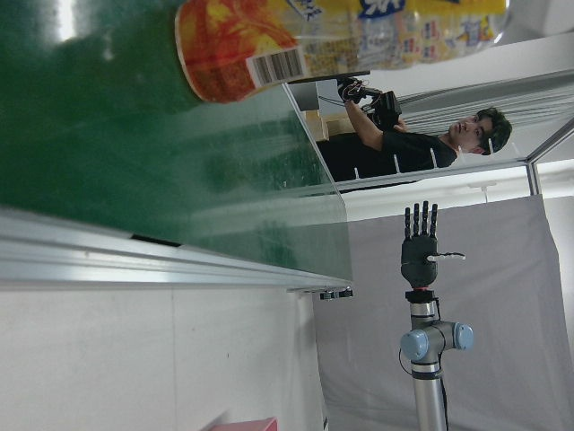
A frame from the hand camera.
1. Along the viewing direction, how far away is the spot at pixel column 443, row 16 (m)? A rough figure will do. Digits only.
0.2
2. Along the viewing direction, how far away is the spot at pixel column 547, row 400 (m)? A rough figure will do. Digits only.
1.5
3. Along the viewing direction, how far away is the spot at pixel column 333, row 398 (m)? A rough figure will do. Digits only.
1.7
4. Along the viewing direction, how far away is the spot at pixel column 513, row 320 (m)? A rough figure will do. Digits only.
1.6
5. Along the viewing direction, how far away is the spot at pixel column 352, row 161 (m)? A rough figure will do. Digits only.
1.9
